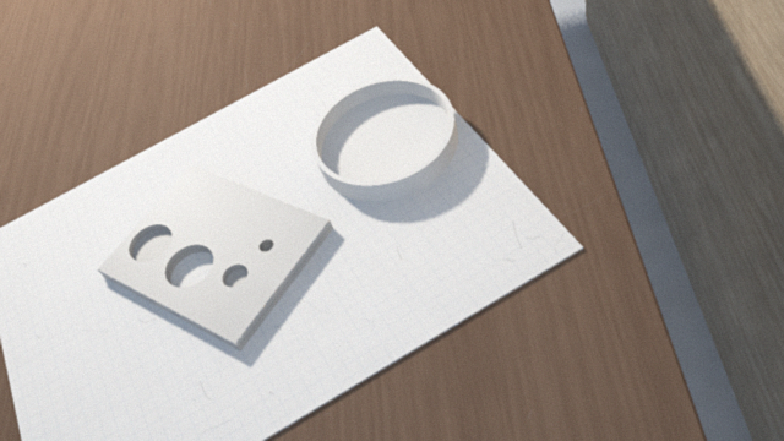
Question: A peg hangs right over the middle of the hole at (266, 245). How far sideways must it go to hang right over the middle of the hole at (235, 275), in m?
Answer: 0.031

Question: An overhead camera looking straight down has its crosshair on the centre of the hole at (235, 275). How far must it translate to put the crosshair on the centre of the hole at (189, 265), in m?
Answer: 0.040

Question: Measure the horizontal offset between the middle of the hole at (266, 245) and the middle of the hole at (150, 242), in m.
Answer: 0.097

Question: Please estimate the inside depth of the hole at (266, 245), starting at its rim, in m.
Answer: 0.008

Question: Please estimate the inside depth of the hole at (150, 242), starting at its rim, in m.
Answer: 0.006

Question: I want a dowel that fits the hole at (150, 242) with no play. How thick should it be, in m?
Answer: 0.035

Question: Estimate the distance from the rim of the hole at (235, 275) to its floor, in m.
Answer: 0.006

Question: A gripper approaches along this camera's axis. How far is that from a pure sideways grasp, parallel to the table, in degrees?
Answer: 50

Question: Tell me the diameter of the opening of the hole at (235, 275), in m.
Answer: 0.020

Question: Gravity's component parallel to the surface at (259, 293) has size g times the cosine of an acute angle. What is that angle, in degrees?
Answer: 90

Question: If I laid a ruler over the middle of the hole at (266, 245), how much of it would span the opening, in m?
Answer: 0.011

